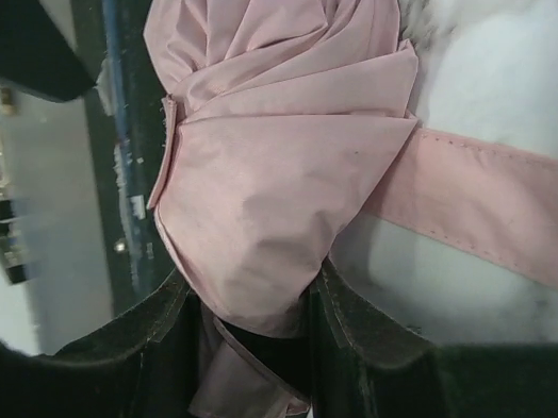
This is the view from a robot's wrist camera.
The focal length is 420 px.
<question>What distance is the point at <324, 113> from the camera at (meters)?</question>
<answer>It's about 0.103 meters away.</answer>
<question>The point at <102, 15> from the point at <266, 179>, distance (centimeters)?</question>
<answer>Somewhere around 21.2 centimeters.</answer>
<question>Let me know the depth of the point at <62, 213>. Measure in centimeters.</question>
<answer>Around 42.5 centimeters.</answer>
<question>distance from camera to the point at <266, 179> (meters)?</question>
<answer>Estimated at 0.100 meters.</answer>
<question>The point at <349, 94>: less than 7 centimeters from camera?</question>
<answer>No.</answer>
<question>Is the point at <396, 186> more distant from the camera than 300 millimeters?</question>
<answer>No.</answer>
